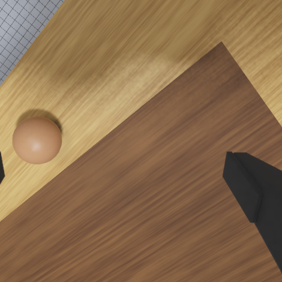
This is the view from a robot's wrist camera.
(1) Is the spot at pixel x=255, y=272 or the spot at pixel x=189, y=60 the nearer one?
Solution: The spot at pixel x=189, y=60
(2) Distance of the spot at pixel x=44, y=97 from the lens?
Solution: 25.2 centimetres
(3) Report the depth value at the ball at pixel x=36, y=140.
Solution: 22.8 centimetres
(4) The spot at pixel x=261, y=71 is how far from the camera?
Solution: 25.8 centimetres
